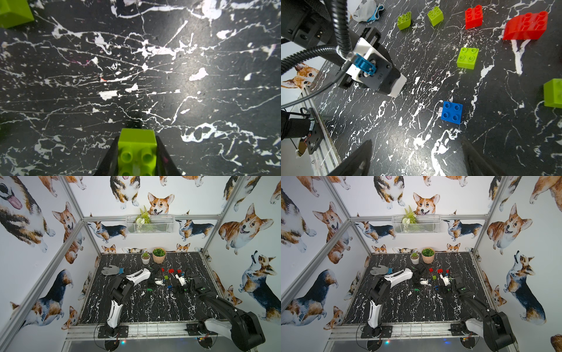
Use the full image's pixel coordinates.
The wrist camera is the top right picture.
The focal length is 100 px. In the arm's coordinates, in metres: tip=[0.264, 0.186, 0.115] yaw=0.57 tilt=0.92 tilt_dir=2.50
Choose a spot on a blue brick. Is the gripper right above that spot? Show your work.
Blue brick: at (451, 112)
Going straight down, the gripper lands at: (441, 138)
Offset right in the picture ≈ 0.026 m
Offset up in the picture ≈ 0.040 m
Picture right, in the arm's axes = (cos(yaw), sin(yaw)) = (cos(0.57), sin(0.57)) = (0.842, 0.540)
Picture up, in the arm's axes = (-sin(yaw), cos(yaw)) = (-0.540, 0.842)
Move = offset right × picture right + offset up × picture up = 0.026 × (0.842, 0.540) + 0.040 × (-0.540, 0.842) = (0.000, 0.048) m
New position = tip + move = (0.264, 0.186) + (0.000, 0.048) = (0.264, 0.234) m
Distance to move = √(0.000² + 0.048²) = 0.048 m
Lined up (within 0.02 m)? 0.048 ≥ 0.02, so no
